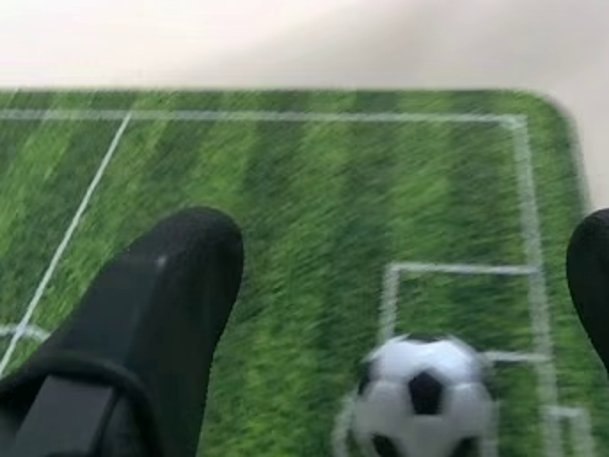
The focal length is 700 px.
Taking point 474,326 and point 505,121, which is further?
point 505,121

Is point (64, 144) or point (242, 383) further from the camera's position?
point (64, 144)

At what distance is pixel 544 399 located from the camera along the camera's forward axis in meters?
0.129

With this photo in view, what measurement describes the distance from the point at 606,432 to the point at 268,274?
0.259 ft

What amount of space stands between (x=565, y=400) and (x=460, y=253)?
0.138 ft

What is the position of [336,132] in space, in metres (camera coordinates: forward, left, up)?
(0.194, -0.009, 0.027)

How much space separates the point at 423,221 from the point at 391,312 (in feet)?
0.092

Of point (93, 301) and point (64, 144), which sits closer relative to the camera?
point (93, 301)

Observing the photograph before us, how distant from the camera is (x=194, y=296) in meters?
0.091

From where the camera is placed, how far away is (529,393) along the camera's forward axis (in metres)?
0.130

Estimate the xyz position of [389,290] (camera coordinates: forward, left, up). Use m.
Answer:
(0.154, -0.019, -0.014)

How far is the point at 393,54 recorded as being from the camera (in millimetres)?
217

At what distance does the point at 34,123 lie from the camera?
8.34 inches

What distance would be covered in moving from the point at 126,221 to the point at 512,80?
116mm

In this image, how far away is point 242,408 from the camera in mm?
141

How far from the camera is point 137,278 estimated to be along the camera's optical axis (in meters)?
0.079

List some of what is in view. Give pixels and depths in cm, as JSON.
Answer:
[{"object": "ball", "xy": [423, 404], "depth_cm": 11.1}]

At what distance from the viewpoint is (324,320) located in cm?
15.2
